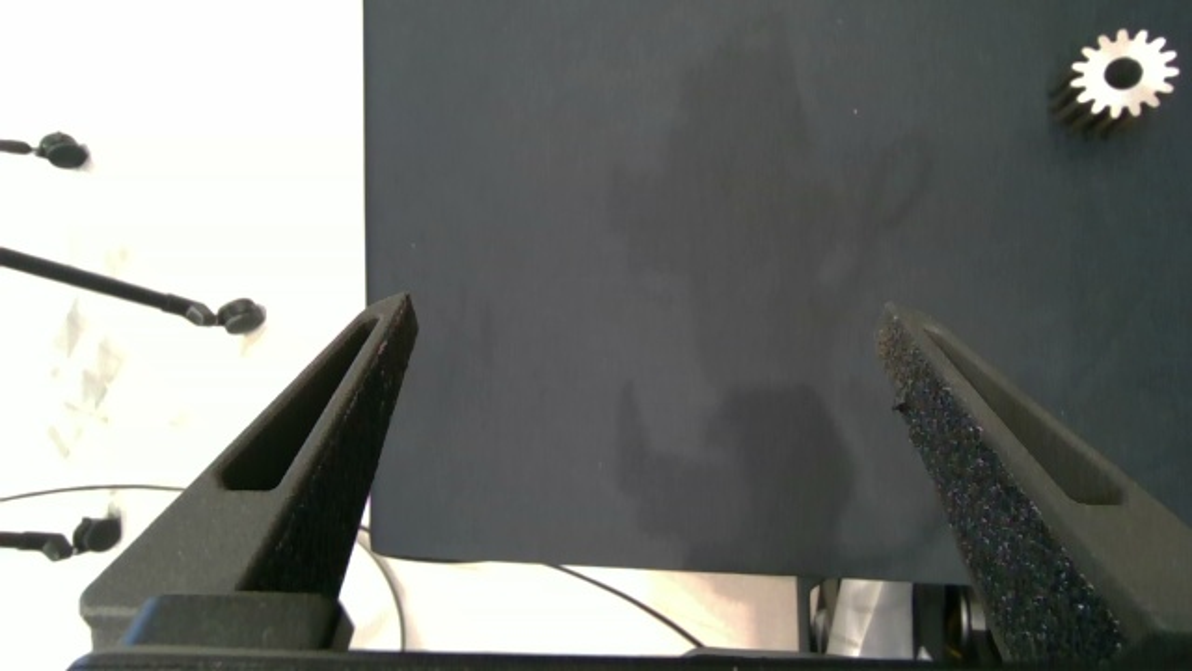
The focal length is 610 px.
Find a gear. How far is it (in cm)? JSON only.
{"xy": [1114, 82], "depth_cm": 28.5}
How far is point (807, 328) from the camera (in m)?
0.335
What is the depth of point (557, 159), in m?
0.377
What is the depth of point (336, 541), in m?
0.089
